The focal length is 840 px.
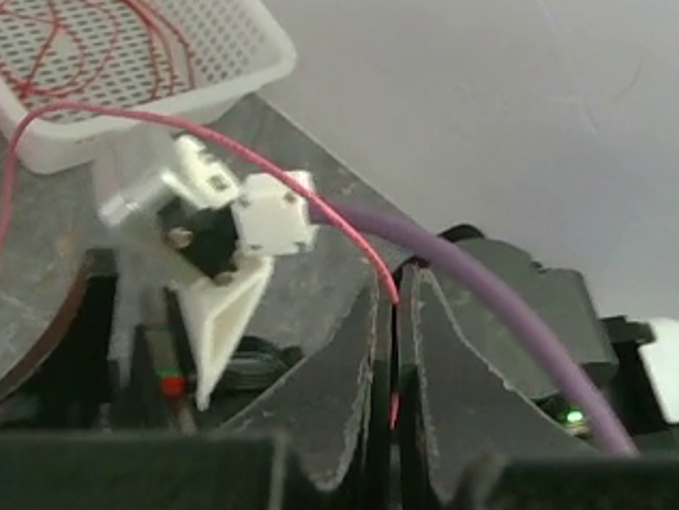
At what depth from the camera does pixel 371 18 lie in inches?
30.74

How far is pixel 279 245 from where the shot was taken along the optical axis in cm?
24.3

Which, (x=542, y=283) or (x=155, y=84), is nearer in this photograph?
(x=542, y=283)

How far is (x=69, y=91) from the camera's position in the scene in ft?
2.425

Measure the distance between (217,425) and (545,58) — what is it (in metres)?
0.550

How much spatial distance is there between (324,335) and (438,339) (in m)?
0.617

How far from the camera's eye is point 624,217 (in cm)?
76.9

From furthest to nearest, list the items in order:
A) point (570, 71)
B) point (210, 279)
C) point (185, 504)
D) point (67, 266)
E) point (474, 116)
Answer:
point (474, 116) → point (570, 71) → point (67, 266) → point (210, 279) → point (185, 504)

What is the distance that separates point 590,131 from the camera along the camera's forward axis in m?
0.734

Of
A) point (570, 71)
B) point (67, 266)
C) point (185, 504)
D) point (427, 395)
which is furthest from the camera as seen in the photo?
point (570, 71)

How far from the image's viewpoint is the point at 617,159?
73.7 centimetres

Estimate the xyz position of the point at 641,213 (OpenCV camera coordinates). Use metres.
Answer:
(0.279, -0.038, 0.757)

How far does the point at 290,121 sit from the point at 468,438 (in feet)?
2.634

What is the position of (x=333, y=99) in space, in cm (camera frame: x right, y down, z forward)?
(-0.6, -16.0, 85.6)

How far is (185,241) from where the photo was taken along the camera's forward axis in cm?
23.6

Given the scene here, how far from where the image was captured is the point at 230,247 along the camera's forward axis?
9.60 inches

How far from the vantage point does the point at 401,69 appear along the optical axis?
79.5cm

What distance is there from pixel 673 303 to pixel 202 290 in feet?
2.148

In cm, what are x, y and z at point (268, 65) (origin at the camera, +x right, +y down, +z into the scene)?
(-6.3, -17.1, 75.2)

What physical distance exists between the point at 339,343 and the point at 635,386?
10.13 inches

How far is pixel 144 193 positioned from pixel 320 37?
2.045ft

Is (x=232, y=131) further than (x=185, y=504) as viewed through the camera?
Yes

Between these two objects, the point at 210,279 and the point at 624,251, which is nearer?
the point at 210,279
